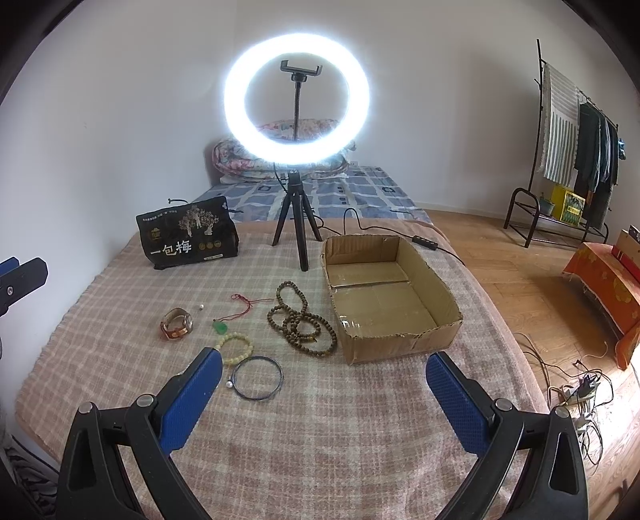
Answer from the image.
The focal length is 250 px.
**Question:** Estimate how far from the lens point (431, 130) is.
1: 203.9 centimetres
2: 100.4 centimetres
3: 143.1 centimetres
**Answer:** 3: 143.1 centimetres

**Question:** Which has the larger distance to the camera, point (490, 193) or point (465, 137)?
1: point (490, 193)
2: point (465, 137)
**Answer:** 1: point (490, 193)

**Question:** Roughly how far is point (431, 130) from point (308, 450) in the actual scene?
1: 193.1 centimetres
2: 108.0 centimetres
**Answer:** 1: 193.1 centimetres

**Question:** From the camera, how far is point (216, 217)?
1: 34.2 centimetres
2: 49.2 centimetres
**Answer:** 2: 49.2 centimetres

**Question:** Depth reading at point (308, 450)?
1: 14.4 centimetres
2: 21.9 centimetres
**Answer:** 2: 21.9 centimetres

